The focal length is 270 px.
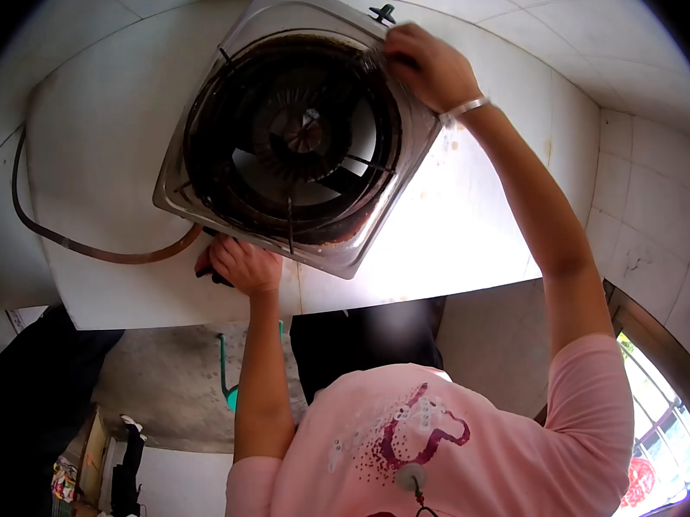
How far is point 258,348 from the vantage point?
34.1 centimetres

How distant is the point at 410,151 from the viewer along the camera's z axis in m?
0.310

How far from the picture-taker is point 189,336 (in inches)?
52.60

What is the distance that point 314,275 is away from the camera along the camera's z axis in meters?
0.472

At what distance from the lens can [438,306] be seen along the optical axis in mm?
1558

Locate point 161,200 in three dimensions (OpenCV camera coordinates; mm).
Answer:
(-216, -73, 255)

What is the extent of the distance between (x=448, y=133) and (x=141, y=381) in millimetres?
2323

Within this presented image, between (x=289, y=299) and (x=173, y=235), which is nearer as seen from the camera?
(x=173, y=235)

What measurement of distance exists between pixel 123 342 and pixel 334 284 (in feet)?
5.865

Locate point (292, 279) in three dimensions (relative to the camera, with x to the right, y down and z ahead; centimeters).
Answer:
(-9.3, 3.7, 46.7)

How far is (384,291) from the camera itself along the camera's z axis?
1.742 feet

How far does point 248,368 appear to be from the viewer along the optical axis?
1.047 ft

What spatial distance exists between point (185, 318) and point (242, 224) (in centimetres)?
29.6

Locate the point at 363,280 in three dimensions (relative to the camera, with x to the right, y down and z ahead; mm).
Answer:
(35, 41, 504)

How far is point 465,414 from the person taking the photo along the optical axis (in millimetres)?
206

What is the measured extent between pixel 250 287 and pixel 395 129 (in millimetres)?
319

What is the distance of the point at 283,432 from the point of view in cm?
25.3

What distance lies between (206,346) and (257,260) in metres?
1.348

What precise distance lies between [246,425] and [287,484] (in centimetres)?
9.7
